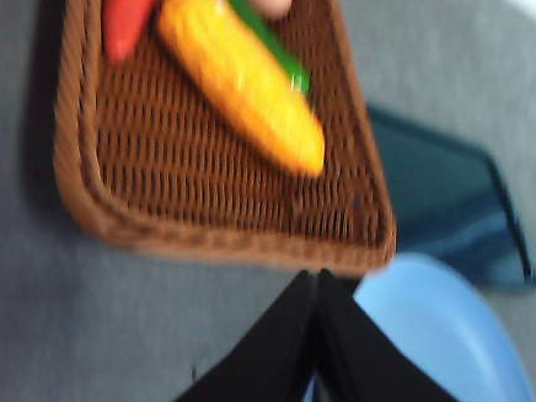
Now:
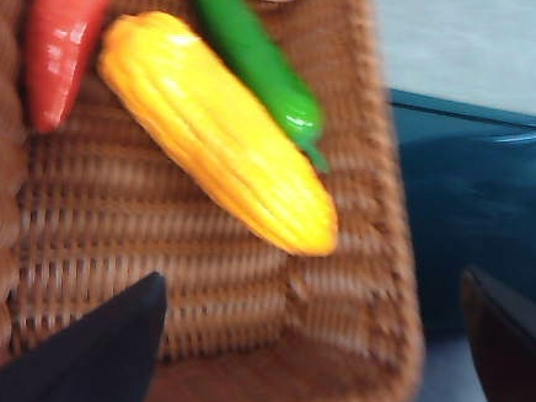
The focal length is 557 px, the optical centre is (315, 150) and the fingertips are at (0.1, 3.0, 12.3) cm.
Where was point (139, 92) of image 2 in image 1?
[188, 36]
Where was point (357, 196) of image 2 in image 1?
[339, 134]
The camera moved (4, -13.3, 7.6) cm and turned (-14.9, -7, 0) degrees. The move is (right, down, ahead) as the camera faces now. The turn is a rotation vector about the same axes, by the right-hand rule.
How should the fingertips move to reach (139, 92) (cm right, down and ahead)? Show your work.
Match in image 1: (188, 36)
Lens distortion: small
Without the rotation = (188, 36) rotated by (14.9, 7, 0) degrees = (250, -123)
Shift in y = -123 - 92 = -215 px
Pixels from centre = -123 - 150 = -273 px
Depth = (focal length * move down - pixels from centre * move ahead) / shift = (557 * (-13.3) - (-273) * 7.6) / (-215) = (-7408.1 - (-2074.8)) / (-215) = -5333.3 / (-215) = 24.8 cm
Right of the camera = (x - centre x) * depth / focal length = (139 - 315) * 24.8 / 557 = -7.8 cm
Down from the camera = (y - centre y) * depth / focal length = (92 - 150) * 24.8 / 557 = -2.6 cm
From the fingertips = (right, down, depth) - fingertips = (-7.8, -2.6, 24.8) - (0.1, 3.0, 12.3) = (-7.9, -5.6, 12.5) cm
Would the fingertips close on that exact spot? no
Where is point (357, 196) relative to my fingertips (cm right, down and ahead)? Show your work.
Match in image 1: (339, 134)
Lens distortion: small
Without the rotation = (339, 134) rotated by (14.9, 7, 0) degrees = (411, -17)
Shift in y = -17 - 196 = -213 px
Pixels from centre = -17 - 150 = -167 px
Depth = (focal length * move down - pixels from centre * move ahead) / shift = (557 * (-13.3) - (-167) * 7.6) / (-213) = (-7408.1 - (-1269.2)) / (-213) = -6138.9 / (-213) = 28.8 cm
Right of the camera = (x - centre x) * depth / focal length = (357 - 315) * 28.8 / 557 = 2.2 cm
Down from the camera = (y - centre y) * depth / focal length = (196 - 150) * 28.8 / 557 = 2.4 cm
From the fingertips = (right, down, depth) - fingertips = (2.2, 2.4, 28.8) - (0.1, 3.0, 12.3) = (2.1, -0.6, 16.5) cm
Would the fingertips close on that exact spot? no
